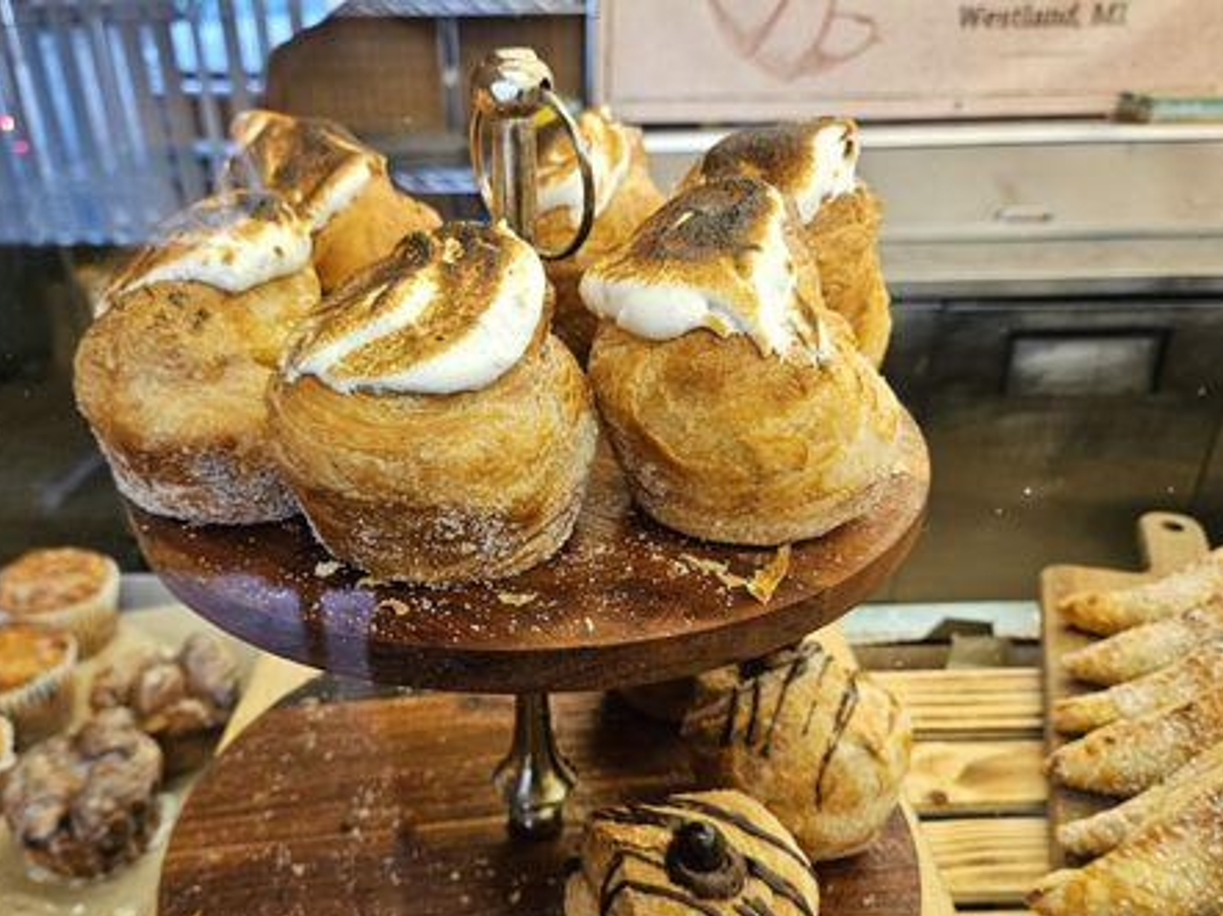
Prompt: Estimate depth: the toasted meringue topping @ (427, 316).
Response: It's roughly 42.1 centimetres from the lens.

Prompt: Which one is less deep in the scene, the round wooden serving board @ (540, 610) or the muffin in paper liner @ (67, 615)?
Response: The closer one is the round wooden serving board.

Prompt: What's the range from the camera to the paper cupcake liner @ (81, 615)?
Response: 84.2 centimetres or so.

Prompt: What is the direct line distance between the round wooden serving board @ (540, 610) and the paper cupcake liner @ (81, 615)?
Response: The distance is about 48.0 centimetres.

